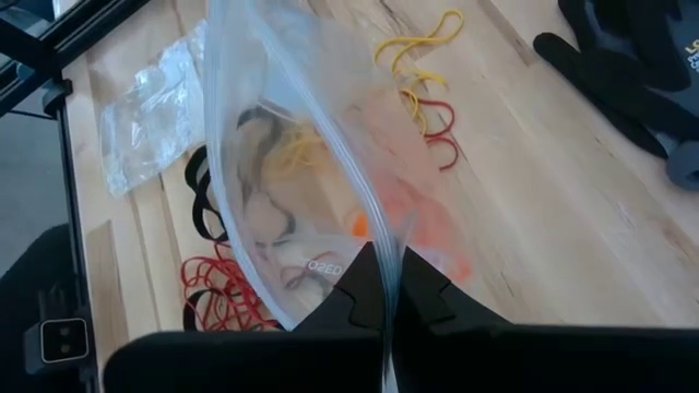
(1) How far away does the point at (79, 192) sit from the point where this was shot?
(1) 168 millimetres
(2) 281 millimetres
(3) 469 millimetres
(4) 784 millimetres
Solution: 3
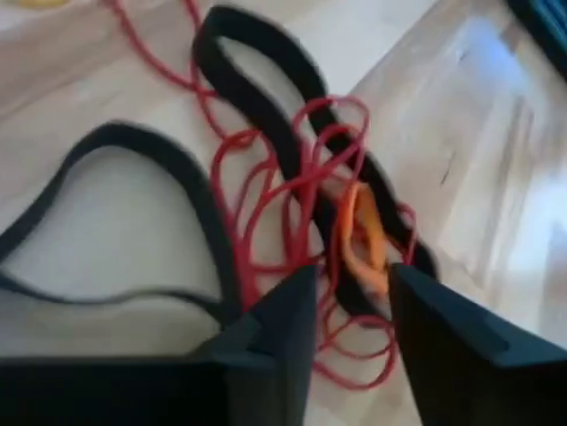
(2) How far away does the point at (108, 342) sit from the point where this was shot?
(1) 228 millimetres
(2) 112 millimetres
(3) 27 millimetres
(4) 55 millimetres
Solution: 2
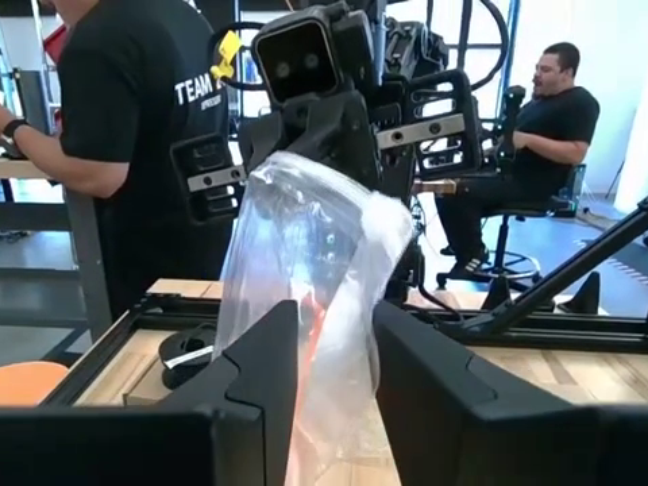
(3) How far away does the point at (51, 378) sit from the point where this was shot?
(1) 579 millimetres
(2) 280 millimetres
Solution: 1
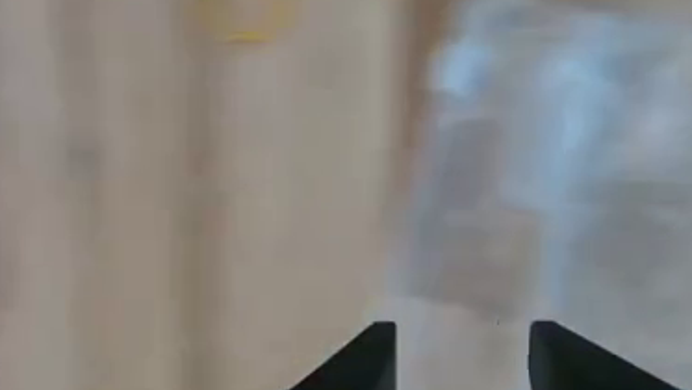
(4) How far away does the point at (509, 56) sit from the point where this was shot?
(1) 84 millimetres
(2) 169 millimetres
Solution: 2
